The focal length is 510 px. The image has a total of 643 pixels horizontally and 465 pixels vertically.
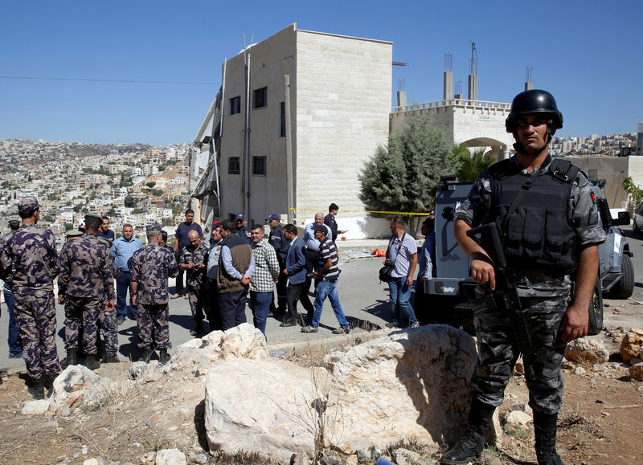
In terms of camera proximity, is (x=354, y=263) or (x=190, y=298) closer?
(x=190, y=298)

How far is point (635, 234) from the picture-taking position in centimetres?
2006

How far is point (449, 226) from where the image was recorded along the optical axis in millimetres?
6895

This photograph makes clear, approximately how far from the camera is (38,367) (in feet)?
18.4

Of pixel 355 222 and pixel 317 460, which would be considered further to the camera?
pixel 355 222

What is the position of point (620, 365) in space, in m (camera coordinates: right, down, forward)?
(3.04, 1.35, 5.21)

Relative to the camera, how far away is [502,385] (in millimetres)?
3104

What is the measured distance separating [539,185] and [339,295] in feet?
26.1

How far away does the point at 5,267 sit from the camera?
5.46 meters

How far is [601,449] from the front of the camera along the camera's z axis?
3281mm

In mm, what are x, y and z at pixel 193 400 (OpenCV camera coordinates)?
(-1086, 1423, 4352)

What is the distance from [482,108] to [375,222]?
7.60 metres

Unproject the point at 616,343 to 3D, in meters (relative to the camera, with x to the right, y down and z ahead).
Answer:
(3.64, 1.37, 6.34)

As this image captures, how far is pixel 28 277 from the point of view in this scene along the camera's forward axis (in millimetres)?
5469

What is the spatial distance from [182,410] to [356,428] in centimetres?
156

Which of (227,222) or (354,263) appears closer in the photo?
(227,222)

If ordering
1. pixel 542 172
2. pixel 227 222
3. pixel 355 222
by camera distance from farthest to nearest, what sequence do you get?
1. pixel 355 222
2. pixel 227 222
3. pixel 542 172

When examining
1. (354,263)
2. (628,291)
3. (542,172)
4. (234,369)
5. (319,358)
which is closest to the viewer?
(542,172)

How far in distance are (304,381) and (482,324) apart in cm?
148

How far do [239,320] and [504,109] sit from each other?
20684 millimetres

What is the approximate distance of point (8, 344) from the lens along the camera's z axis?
23.1 ft

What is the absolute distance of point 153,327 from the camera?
668 centimetres

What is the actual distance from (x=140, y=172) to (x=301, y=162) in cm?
4039
